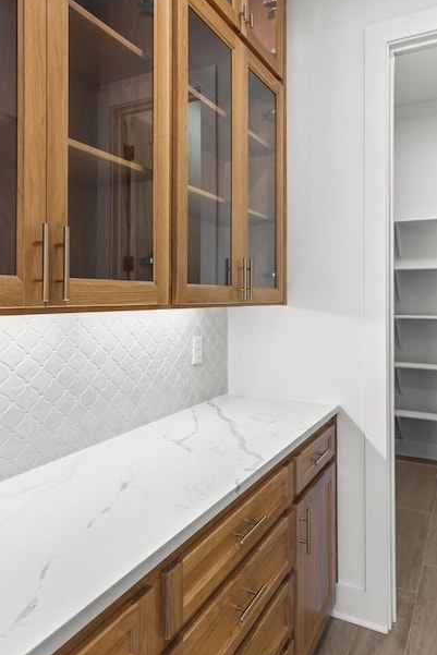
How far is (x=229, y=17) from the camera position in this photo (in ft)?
5.21

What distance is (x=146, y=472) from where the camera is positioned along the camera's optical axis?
4.46 ft

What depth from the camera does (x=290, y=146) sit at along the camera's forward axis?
213 centimetres

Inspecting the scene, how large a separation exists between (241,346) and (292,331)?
0.26 m

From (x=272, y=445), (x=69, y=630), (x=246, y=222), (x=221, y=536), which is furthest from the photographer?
(x=246, y=222)

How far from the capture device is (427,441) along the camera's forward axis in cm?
400

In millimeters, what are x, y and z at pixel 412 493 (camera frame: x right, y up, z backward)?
(1291, -1084, -3361)

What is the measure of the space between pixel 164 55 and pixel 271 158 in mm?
830

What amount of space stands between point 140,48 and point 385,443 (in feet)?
5.48

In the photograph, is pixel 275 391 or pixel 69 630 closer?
pixel 69 630

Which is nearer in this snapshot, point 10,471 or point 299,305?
point 10,471

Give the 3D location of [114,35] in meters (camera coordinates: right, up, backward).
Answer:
(-0.25, 0.70, -1.14)

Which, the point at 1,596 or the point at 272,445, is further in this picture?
the point at 272,445

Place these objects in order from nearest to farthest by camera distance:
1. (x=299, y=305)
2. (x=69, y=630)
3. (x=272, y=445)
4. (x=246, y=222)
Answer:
(x=69, y=630)
(x=272, y=445)
(x=246, y=222)
(x=299, y=305)

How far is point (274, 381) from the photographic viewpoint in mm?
2247

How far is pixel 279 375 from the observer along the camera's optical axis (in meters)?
2.23

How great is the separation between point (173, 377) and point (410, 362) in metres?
2.70

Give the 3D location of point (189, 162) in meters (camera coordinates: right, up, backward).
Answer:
(-0.08, 0.48, -1.43)

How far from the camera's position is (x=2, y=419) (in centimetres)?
130

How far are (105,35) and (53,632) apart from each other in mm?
1155

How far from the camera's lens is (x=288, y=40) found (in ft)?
6.88

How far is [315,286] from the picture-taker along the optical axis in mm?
2119

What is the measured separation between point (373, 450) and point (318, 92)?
1.52 metres
